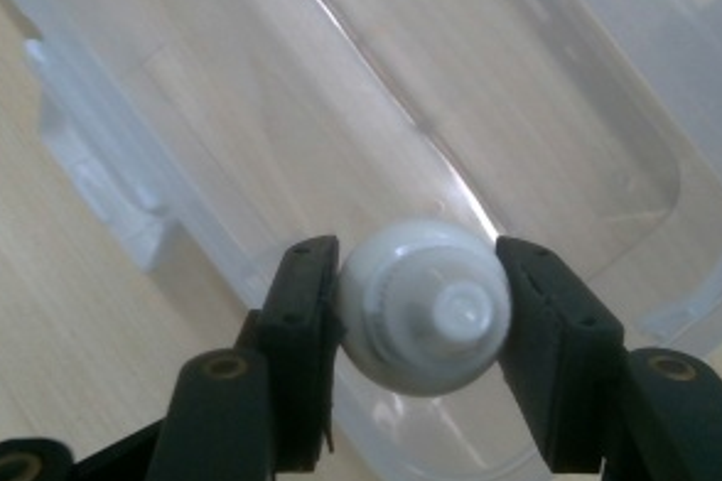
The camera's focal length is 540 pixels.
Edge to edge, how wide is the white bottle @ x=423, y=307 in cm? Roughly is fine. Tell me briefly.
Approximately 3 centimetres.

